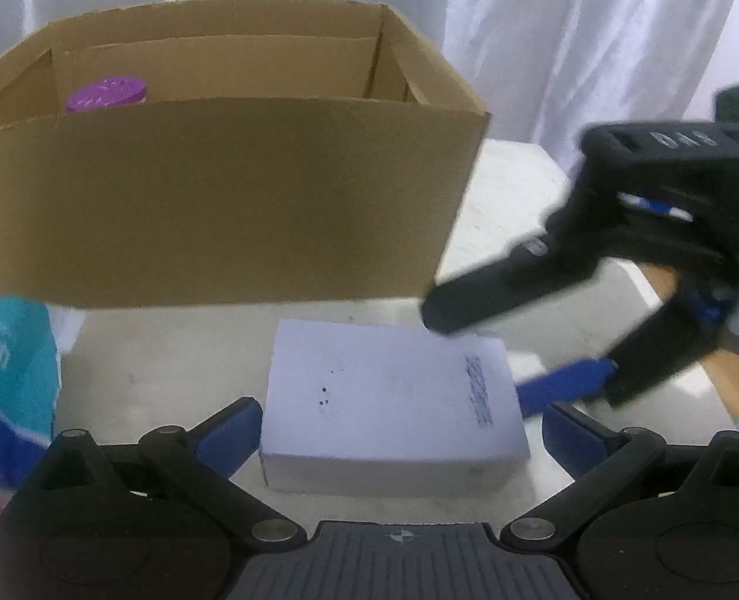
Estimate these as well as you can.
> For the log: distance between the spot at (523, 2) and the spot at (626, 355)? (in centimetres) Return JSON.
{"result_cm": 47.4}
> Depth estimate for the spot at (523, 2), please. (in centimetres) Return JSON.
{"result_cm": 41.3}
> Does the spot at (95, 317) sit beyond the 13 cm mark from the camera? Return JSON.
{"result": true}
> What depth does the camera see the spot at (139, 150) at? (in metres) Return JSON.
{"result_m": 0.150}
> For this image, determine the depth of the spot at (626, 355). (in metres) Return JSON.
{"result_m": 0.149}
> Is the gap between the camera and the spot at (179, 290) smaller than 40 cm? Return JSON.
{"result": true}
